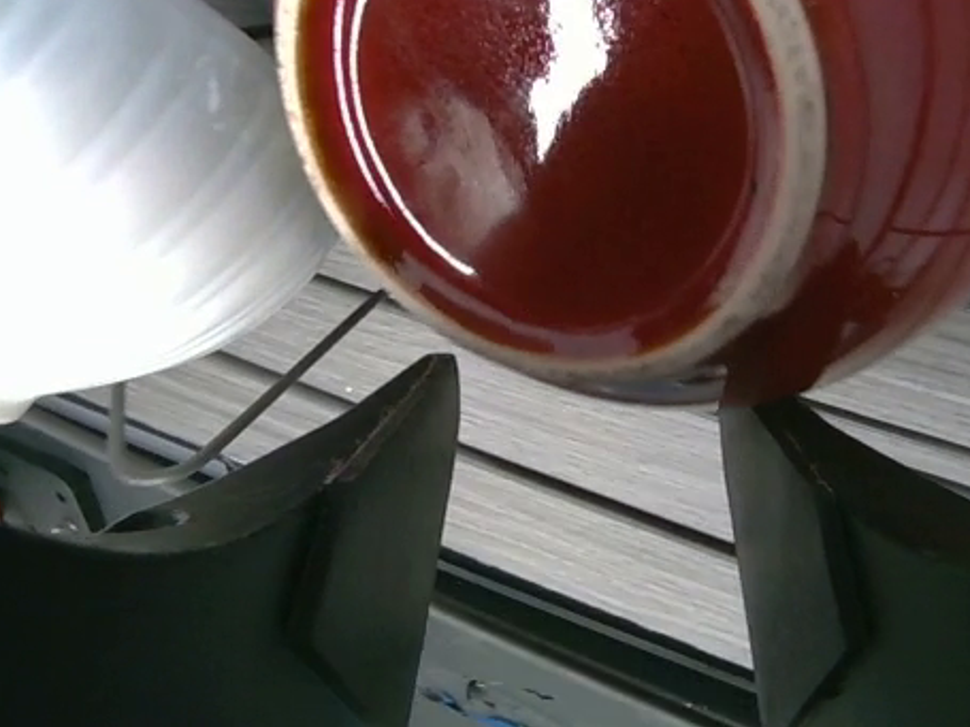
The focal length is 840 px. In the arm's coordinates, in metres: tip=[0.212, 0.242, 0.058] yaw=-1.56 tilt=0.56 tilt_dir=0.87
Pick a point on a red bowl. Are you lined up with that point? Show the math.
Red bowl: at (693, 71)
Where the gripper would land: (673, 269)
Error right in the image ~ 0.033 m
Error up in the image ~ 0.070 m
Image right, in the arm's axes = (cos(yaw), sin(yaw)) = (cos(-1.56), sin(-1.56)) = (0.011, -1.000)
Image up, in the arm's axes = (-sin(yaw), cos(yaw)) = (1.000, 0.011)
Move = error right * image right + error up * image up = 0.033 * (0.011, -1.000) + 0.070 * (1.000, 0.011) = (0.070, -0.032) m
New position = tip + move = (0.212, 0.242) + (0.070, -0.032) = (0.282, 0.210) m
Length of the move = sqrt(0.070**2 + (-0.032)**2) = 0.077 m
Lined up (within 0.02 m)? 0.077 >= 0.02, so no
